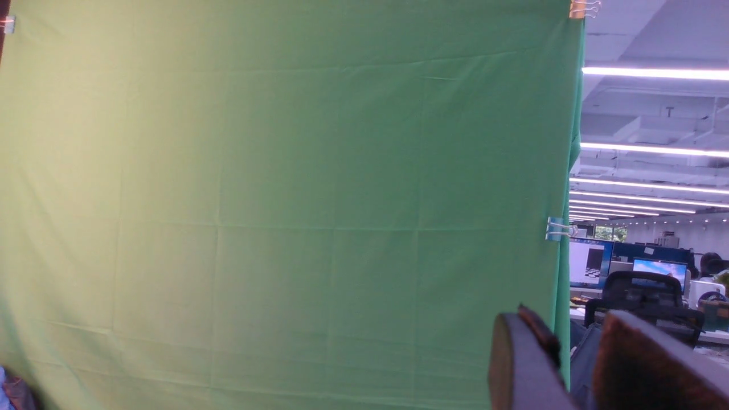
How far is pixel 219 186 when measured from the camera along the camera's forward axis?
0.736m

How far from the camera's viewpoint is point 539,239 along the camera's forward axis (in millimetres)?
669

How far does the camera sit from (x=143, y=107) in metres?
0.753

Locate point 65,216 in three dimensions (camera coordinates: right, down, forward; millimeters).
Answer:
(-461, 2, 773)

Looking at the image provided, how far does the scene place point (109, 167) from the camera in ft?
2.498

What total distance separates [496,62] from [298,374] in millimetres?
500

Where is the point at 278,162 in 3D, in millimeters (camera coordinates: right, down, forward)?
(-135, -73, 722)

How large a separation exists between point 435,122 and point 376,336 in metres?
0.300

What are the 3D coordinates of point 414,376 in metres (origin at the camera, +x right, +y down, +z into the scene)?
(0.052, 0.217, 0.693)

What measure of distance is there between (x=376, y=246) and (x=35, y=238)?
0.520 metres

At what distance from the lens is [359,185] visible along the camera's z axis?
27.70 inches

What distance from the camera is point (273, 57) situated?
0.722 m

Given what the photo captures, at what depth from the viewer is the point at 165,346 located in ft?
2.458

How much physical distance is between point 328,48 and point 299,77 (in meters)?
0.056

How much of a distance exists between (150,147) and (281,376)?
0.378 m

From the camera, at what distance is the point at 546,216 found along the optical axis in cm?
66.6

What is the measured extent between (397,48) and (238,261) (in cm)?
36.7

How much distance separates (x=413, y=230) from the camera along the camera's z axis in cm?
69.4
